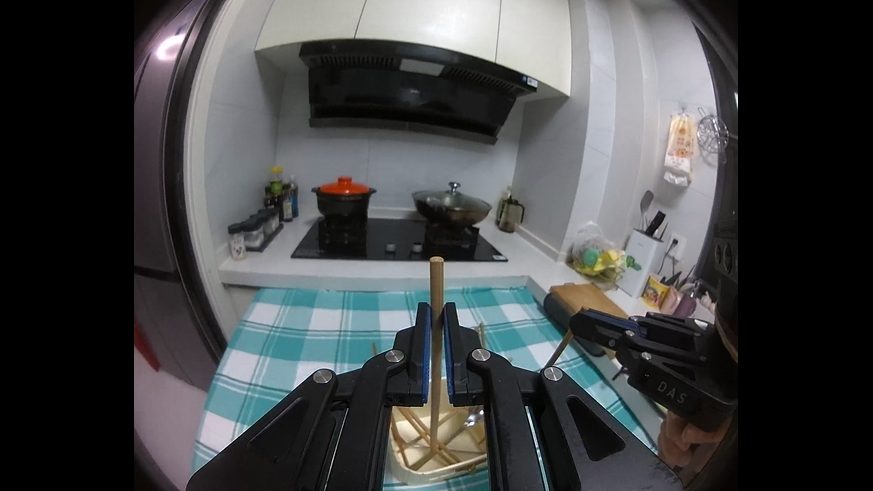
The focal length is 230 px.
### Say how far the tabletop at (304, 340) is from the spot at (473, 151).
Straight line: 43.1 inches.

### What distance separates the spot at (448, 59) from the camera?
Around 23.4 inches.

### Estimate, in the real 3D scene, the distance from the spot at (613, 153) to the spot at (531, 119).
It's about 18.5 inches.

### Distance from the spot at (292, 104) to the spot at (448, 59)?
~29.5 inches

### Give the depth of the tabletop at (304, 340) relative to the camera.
Approximately 16.9 inches.

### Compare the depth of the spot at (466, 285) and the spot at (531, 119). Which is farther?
The spot at (531, 119) sits farther back.

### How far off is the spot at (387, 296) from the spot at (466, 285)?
About 9.5 inches, straight-line.

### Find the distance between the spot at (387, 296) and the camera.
Somewhere near 24.8 inches.

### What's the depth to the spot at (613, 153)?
28.6 inches from the camera.

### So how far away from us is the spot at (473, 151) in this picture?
Close to 43.7 inches.

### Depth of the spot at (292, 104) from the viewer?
I'd say 31.4 inches.

